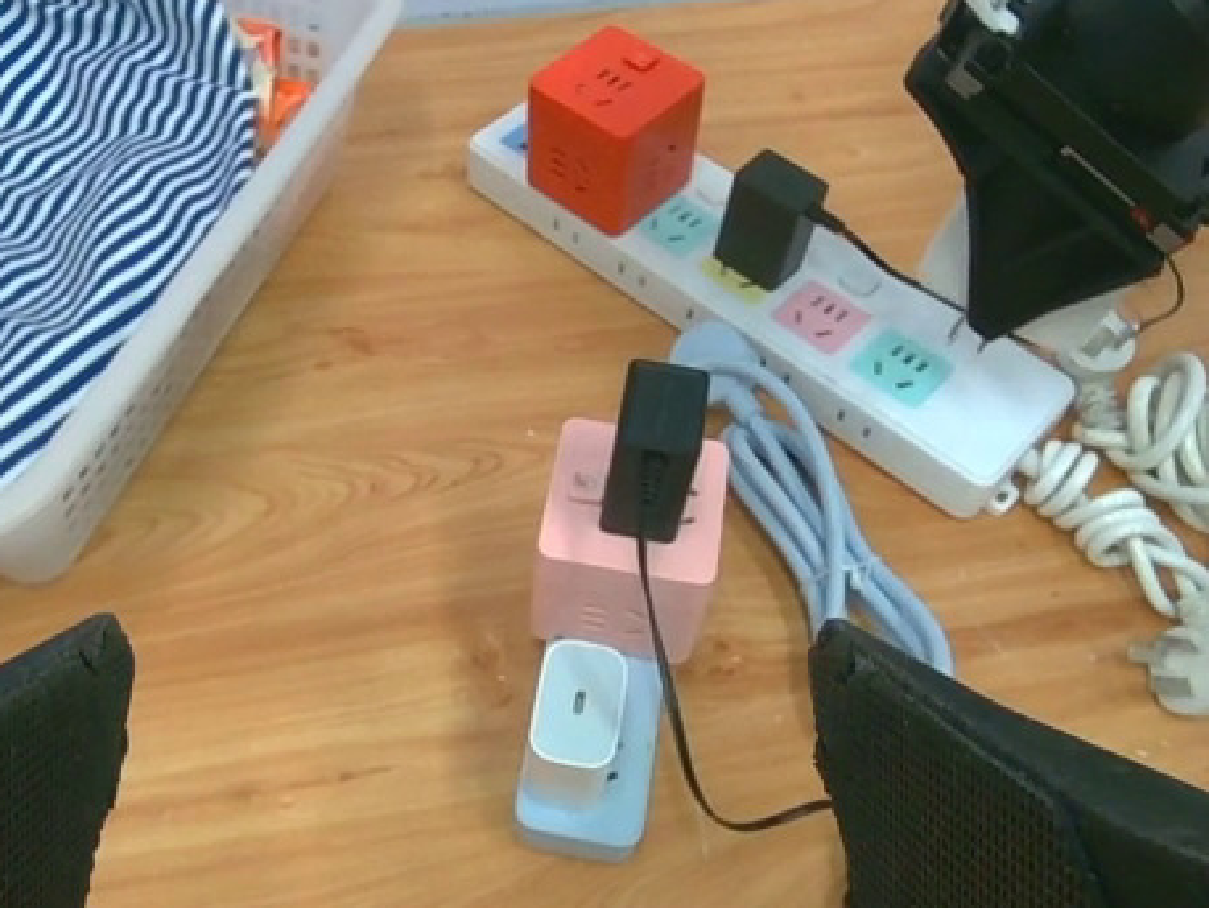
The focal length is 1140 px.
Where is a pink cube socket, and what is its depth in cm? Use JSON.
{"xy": [584, 560], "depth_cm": 37.3}
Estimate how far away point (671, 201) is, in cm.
54.8
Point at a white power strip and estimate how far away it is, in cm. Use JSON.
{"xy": [941, 405], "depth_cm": 47.8}
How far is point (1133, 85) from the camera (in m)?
0.33
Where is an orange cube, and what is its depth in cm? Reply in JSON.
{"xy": [616, 98], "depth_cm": 49.8}
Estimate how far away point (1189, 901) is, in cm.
6.8
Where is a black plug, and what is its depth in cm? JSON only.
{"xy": [661, 397], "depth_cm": 34.6}
